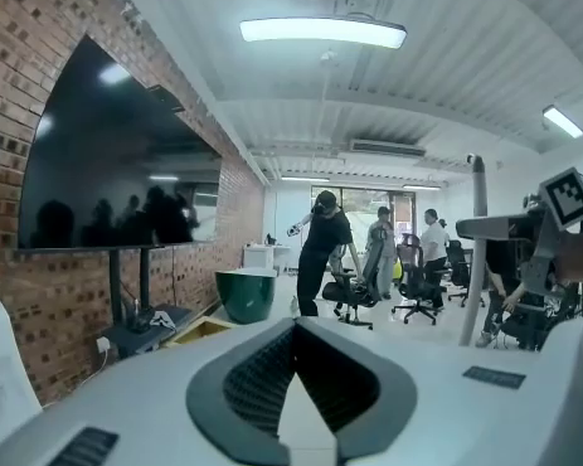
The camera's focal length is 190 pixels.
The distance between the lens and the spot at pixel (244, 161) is three hundred fifty-four centimetres.
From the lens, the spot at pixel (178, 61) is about one hundred eighteen centimetres away.
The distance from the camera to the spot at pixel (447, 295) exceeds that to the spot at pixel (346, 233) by one hundred twenty-eight centimetres.
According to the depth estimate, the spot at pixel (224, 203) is two hundred seventy-seven centimetres from the camera.
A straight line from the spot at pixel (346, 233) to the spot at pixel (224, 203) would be one hundred eighty-eight centimetres long.
